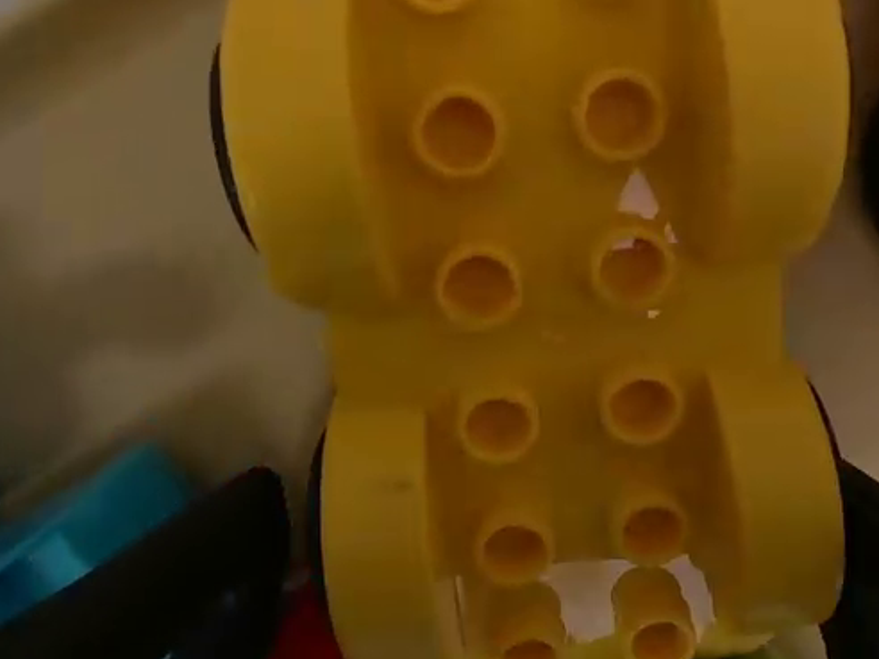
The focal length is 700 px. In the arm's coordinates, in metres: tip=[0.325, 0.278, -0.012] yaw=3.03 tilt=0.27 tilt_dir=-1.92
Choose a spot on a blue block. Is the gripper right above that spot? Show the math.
Blue block: at (74, 538)
Where the gripper would land: (547, 502)
Gap right in the image ≈ -0.057 m
Gap up in the image ≈ 0.003 m
Image right, in the arm's axes = (cos(yaw), sin(yaw)) = (cos(3.03), sin(3.03)) = (-0.994, 0.111)
Image up, in the arm's axes = (-sin(yaw), cos(yaw)) = (-0.111, -0.994)
Move = gap right · image right + gap up · image up = -0.057 · (-0.994, 0.111) + 0.003 · (-0.111, -0.994) = (0.056, -0.009) m
Goal = tip + move = (0.325, 0.278) + (0.056, -0.009) = (0.381, 0.269) m
Length of the move = √(0.056² + (-0.009)²) = 0.057 m
Lined up (within 0.02 m)? 0.057 ≥ 0.02, so no
